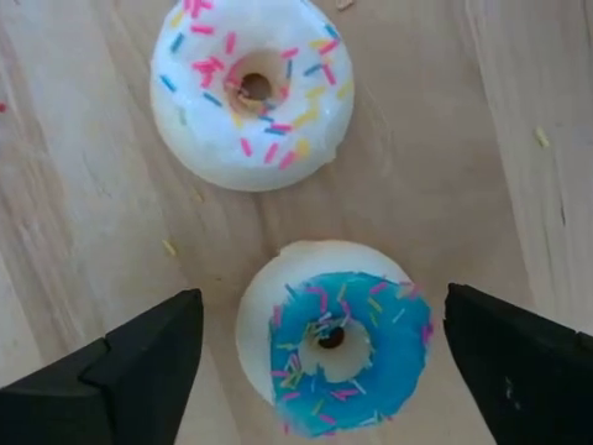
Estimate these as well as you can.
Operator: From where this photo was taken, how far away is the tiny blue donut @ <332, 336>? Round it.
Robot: Roughly 11 cm
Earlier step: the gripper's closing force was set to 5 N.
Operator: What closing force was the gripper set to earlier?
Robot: The gripper's closing force was set to 5 N.
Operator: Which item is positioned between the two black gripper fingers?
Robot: The donut with blue icing
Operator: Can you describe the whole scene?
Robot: Two small ring-shaped donuts with colorful sprinkles lie on a light wooden surface. One has white icing and the other has blue icing. Two black gripper fingers reach in from the bottom corners, on either side of the blue-iced one.
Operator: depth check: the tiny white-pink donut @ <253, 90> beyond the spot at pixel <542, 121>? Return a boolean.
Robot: False
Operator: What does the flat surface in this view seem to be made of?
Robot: Wood
